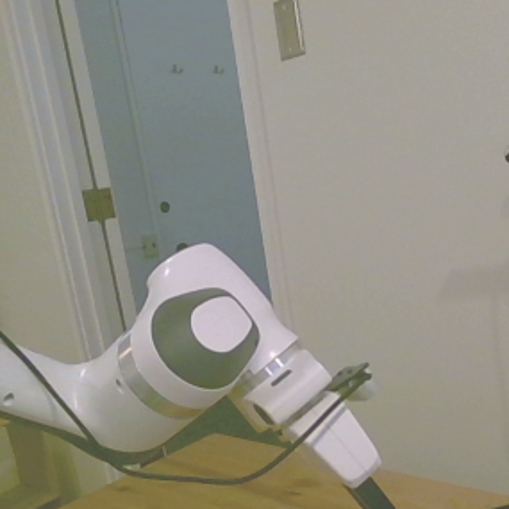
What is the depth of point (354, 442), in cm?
58.5
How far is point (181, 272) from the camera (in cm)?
61.6
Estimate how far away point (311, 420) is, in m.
0.587
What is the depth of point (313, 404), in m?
0.598
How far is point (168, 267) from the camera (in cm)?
62.3
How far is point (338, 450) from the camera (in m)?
0.582
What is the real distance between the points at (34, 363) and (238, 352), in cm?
16.9
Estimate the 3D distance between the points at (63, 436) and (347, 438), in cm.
24.2
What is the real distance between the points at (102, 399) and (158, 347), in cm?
8.3
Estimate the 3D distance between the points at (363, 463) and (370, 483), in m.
0.089
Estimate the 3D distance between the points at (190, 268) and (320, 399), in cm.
16.3
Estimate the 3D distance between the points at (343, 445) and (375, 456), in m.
0.029
